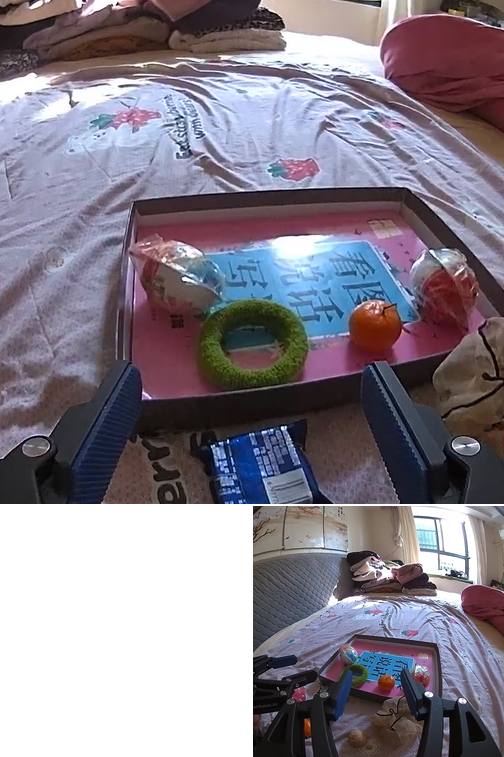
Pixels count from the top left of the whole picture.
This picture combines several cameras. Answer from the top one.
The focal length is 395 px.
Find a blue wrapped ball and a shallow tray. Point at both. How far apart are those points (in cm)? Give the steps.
Blue wrapped ball: pixel (176, 276), depth ≈ 26.5 cm
Shallow tray: pixel (313, 203), depth ≈ 41.3 cm
Gap in the image plane ≈ 13.7 cm
Depth gap = 41.3 - 26.5 = 14.8 cm
Total distance = √(gap in the image plane² + depth gap²) = √(13.7² + 14.8²) = 20.2 cm
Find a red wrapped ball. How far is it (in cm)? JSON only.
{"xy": [443, 286], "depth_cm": 27.2}
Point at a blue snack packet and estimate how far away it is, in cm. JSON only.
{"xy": [268, 478], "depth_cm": 18.1}
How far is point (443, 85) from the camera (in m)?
0.787
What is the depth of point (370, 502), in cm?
18.8
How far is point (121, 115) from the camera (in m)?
0.601
